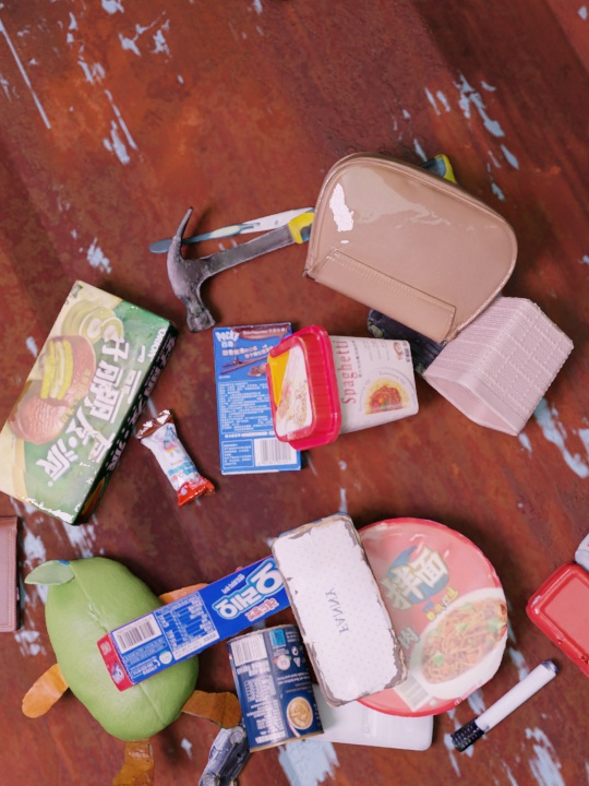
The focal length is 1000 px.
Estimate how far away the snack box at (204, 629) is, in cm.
98.0
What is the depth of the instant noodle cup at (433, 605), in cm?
100.4
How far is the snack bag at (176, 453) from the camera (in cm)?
106.5
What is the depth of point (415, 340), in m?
1.04
